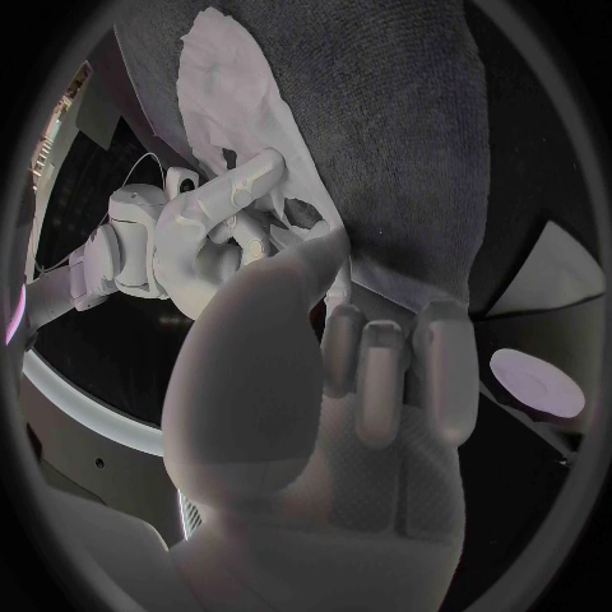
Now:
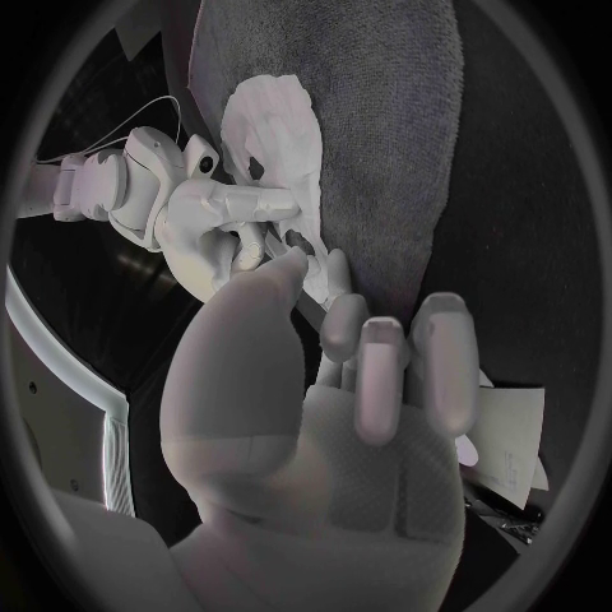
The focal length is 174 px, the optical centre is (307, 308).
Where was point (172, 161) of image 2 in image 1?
[153, 202]
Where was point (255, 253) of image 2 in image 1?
[257, 250]
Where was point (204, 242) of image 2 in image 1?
[202, 264]
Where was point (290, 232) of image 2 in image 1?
[287, 205]
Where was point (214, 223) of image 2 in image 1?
[199, 236]
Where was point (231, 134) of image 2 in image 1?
[199, 145]
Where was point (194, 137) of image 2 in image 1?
[169, 170]
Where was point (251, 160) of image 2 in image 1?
[224, 153]
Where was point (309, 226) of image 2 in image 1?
[301, 177]
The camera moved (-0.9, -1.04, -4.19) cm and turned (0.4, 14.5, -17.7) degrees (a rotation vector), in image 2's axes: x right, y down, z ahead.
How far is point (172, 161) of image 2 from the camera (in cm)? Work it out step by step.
Same point in image 1: (153, 202)
Lens distortion: too large to triangulate
Depth ≈ 13.3 cm
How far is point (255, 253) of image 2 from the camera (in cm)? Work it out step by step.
Same point in image 1: (257, 250)
Lens distortion: too large to triangulate
Depth ≈ 16.8 cm
